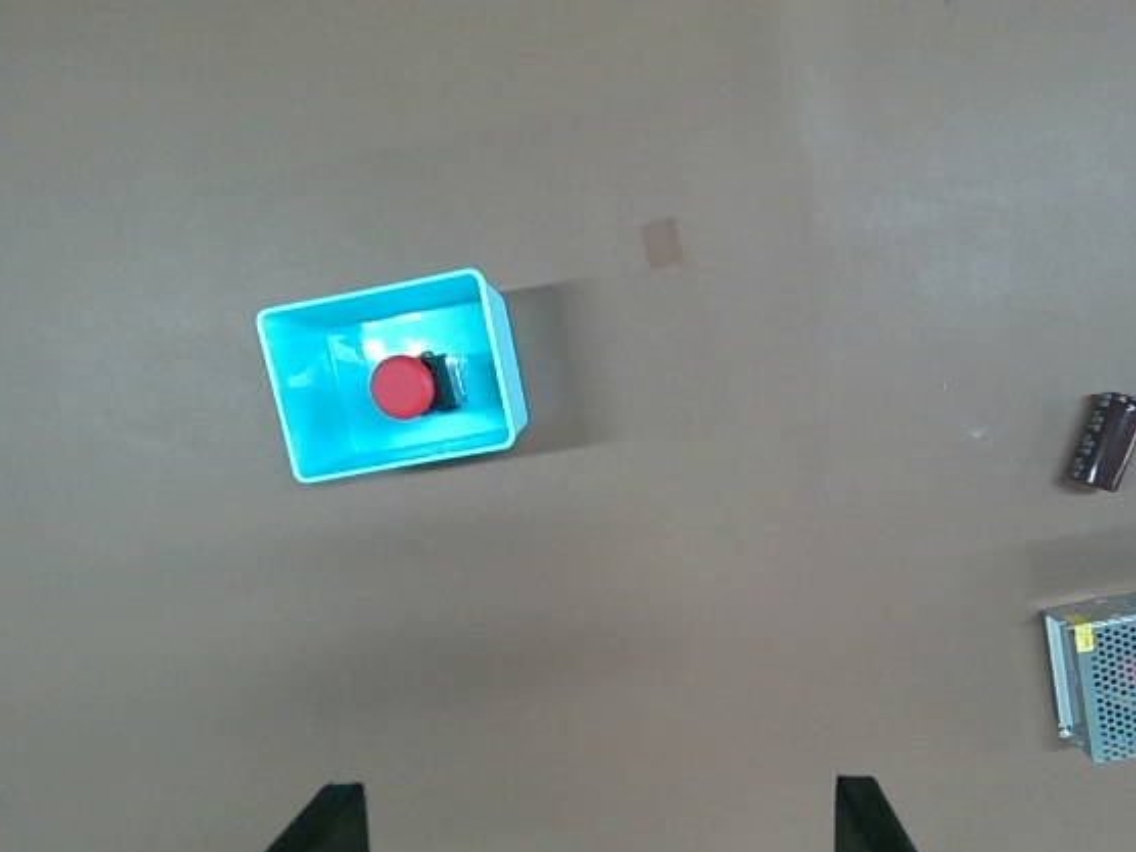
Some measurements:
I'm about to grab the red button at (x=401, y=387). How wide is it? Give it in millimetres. Looks like 38 mm.
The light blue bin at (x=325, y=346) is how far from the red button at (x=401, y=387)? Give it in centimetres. That's roughly 11.0 cm.
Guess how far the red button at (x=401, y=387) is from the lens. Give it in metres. The camera is 0.470 m from the red button at (x=401, y=387).
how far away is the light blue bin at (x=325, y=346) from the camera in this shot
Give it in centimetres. Roughly 54.1 cm from the viewpoint.
